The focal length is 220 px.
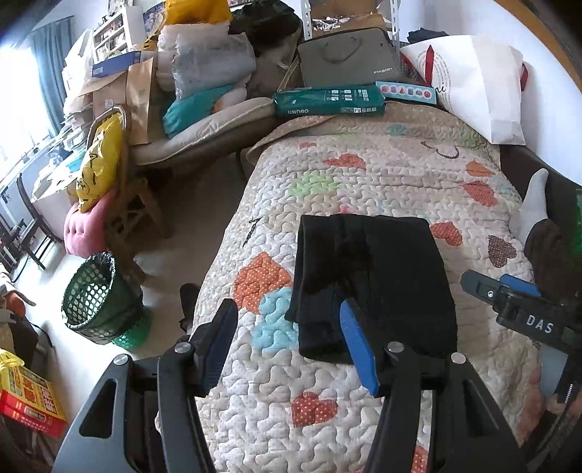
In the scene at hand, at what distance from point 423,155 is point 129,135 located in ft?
3.101

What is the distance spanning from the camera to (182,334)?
0.593 metres

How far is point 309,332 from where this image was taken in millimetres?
221

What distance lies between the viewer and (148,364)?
0.216ft

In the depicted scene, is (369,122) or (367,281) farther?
(369,122)

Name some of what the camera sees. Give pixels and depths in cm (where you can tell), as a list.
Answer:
- long green packet (327, 102): 54.3 cm
- green mesh wastebasket (98, 295)
- white paper bag (480, 87)
- grey laptop bag (346, 62): 61.7 cm

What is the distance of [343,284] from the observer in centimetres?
23.7

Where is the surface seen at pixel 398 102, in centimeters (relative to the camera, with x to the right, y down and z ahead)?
(35.3, -46.1, 55.3)

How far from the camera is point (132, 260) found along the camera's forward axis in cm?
69.6

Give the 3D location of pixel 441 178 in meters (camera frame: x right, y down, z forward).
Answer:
(0.326, -0.142, 0.386)

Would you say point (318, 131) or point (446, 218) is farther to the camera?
point (318, 131)

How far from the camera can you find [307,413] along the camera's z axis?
17.9 centimetres

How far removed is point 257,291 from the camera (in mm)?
291

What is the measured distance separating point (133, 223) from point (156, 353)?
48.0 centimetres

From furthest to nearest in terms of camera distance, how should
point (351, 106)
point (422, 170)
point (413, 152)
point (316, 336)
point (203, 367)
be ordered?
point (351, 106)
point (413, 152)
point (422, 170)
point (316, 336)
point (203, 367)

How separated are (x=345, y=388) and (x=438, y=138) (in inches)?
27.45

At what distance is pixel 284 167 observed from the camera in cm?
47.3

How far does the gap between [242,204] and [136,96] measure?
0.637 m
